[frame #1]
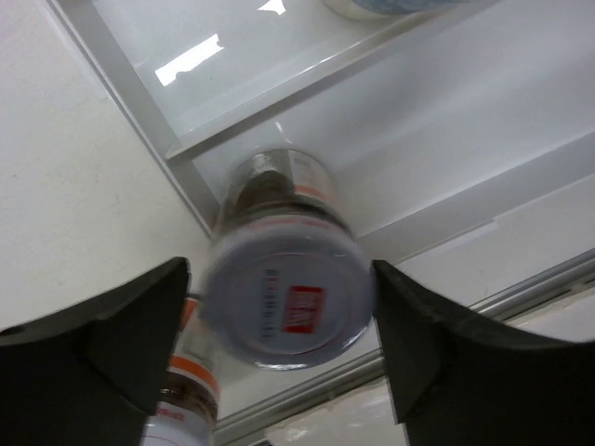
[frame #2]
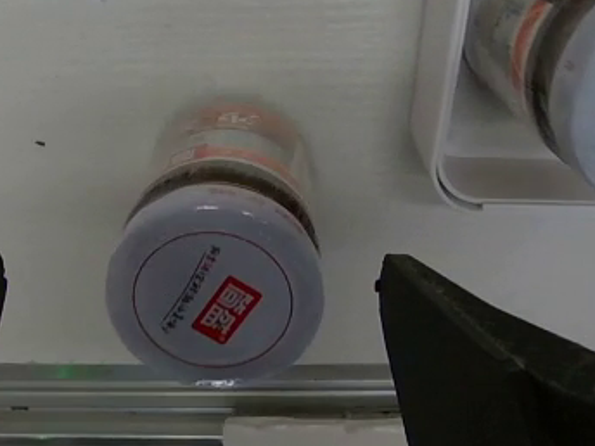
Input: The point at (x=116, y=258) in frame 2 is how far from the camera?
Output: 18.0 centimeters
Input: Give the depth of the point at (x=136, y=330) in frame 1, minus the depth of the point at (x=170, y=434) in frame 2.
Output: -22.9 centimeters
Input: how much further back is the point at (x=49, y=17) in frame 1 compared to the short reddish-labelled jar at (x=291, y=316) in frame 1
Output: 4.7 centimeters
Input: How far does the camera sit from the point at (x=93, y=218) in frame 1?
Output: 21.5 centimeters
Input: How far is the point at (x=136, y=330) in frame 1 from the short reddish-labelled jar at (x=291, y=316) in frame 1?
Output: 4.9 centimeters
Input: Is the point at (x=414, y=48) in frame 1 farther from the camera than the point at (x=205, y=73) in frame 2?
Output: No
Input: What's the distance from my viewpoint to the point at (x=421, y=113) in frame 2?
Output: 24.7 centimeters
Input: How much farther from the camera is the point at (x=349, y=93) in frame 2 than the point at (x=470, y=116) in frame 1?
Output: 5.9 centimeters
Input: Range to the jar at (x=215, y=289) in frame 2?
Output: 18.4 centimeters
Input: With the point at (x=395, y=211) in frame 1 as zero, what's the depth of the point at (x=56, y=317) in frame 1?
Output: -13.5 centimeters
